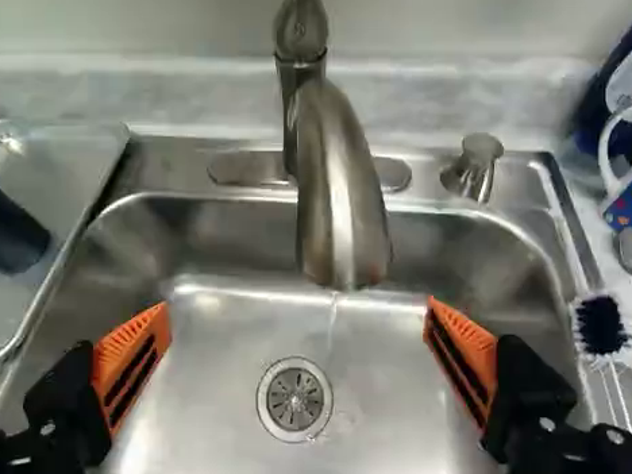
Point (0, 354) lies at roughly 0.29 m from the camera.
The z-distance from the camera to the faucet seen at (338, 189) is 0.16 m.
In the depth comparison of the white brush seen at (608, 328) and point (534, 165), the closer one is the white brush seen at (608, 328).
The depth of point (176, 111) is 0.44 m.
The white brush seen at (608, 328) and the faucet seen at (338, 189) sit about 0.28 m from each other.
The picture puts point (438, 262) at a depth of 0.46 m.
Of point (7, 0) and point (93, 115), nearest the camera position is point (7, 0).
